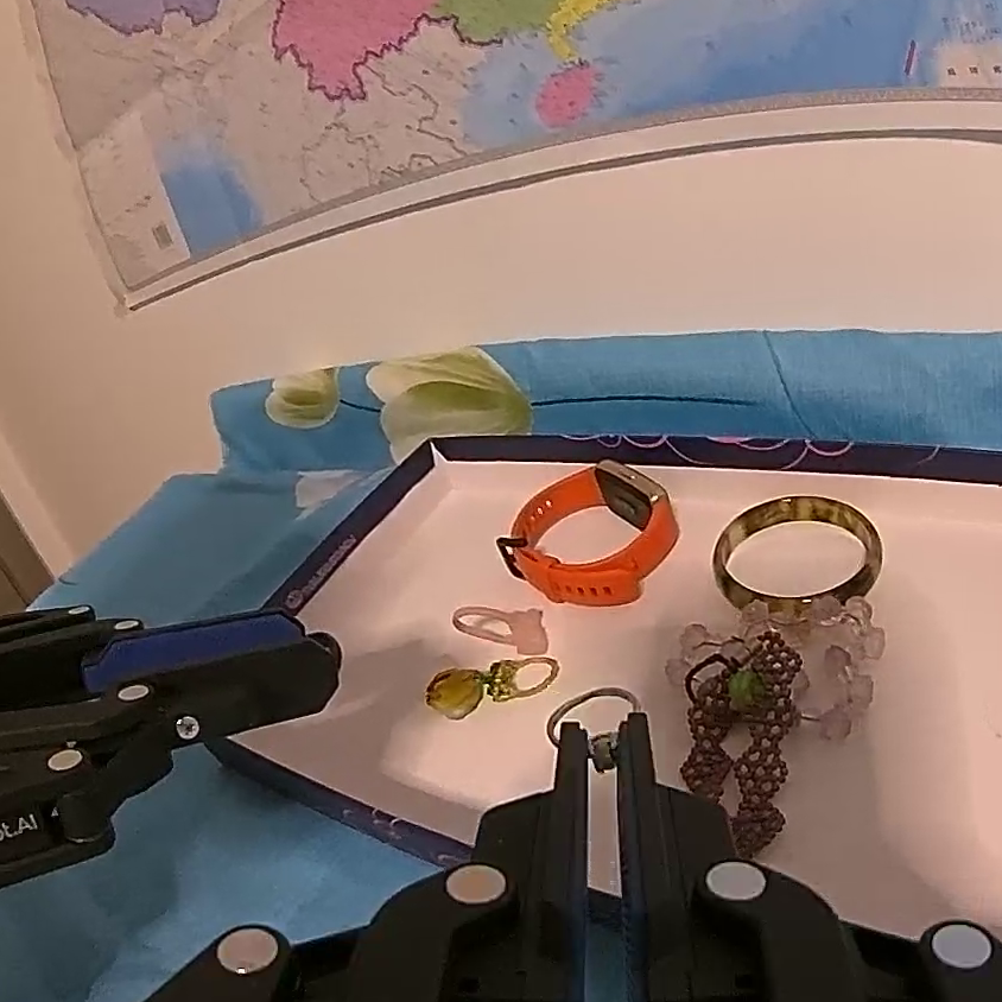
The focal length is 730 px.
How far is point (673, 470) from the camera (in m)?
0.301
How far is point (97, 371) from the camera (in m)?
0.658
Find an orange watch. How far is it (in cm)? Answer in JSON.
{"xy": [614, 581], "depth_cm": 26.0}
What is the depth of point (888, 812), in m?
0.177
